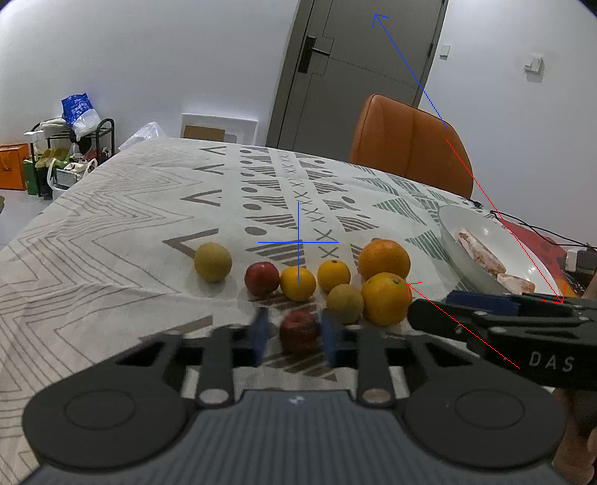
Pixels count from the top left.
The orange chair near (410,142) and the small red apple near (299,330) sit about 78.4 centimeters from each other.
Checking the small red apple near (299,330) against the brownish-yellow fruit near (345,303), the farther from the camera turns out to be the brownish-yellow fruit.
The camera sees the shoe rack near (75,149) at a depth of 119.7 centimeters.
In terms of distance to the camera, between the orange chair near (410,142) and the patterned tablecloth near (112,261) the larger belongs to the orange chair.
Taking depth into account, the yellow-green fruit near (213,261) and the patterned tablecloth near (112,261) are 7.8 centimeters apart.
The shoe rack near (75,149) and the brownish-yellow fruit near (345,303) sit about 182.3 centimeters from each other.
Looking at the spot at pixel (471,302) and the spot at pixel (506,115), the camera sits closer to the spot at pixel (471,302).
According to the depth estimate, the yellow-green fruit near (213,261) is 17.6 centimeters from the camera.
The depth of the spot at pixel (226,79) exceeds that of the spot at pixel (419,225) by 97.5 centimeters.
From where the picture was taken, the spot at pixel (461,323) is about 11.8 centimeters away.
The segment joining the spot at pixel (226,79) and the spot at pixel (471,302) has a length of 159.8 centimeters.
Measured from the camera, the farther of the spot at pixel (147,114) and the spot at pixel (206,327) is the spot at pixel (147,114).
